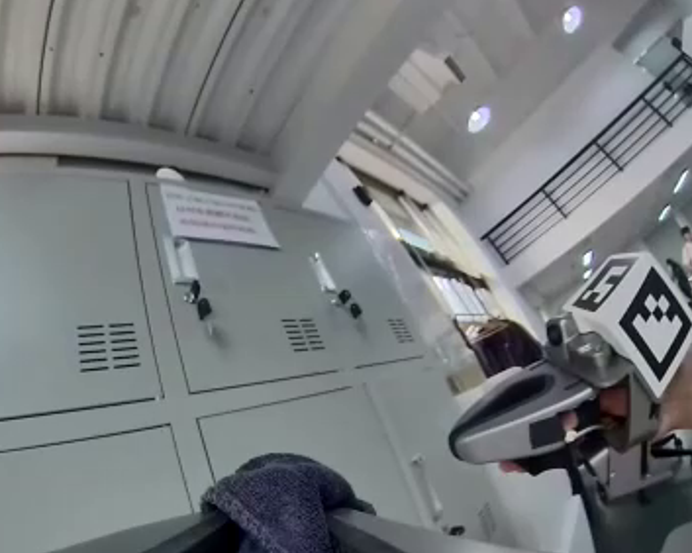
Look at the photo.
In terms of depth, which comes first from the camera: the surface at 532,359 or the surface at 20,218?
the surface at 20,218

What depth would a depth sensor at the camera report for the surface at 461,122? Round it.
526cm

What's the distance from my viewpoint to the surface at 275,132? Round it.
175cm

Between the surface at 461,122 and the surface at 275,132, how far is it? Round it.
464cm

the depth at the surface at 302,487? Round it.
8cm

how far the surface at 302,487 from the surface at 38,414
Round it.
29cm

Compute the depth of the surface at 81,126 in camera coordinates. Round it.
102cm

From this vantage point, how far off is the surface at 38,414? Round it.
16cm

